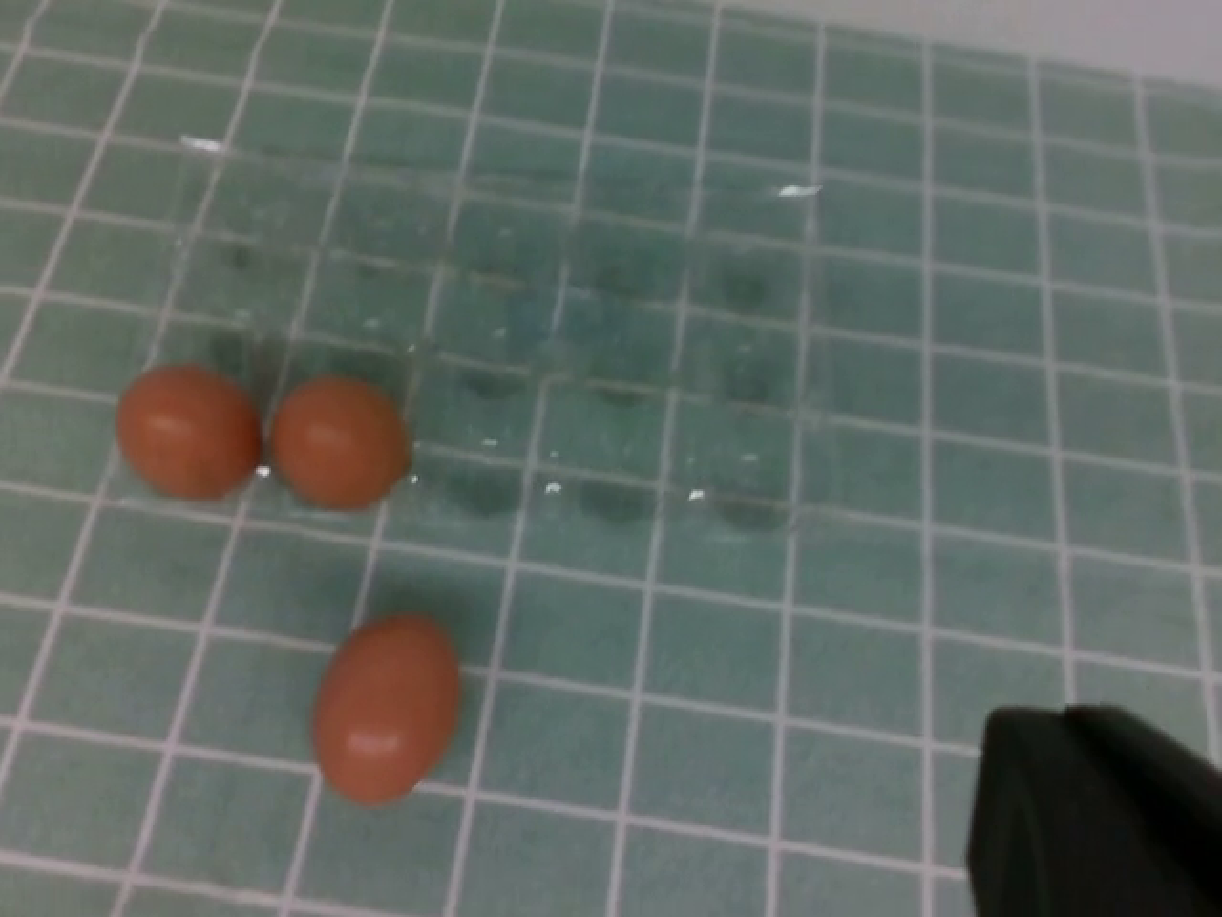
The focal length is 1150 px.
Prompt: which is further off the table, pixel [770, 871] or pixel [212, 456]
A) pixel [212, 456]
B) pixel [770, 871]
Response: A

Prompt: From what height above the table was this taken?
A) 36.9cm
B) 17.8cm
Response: A

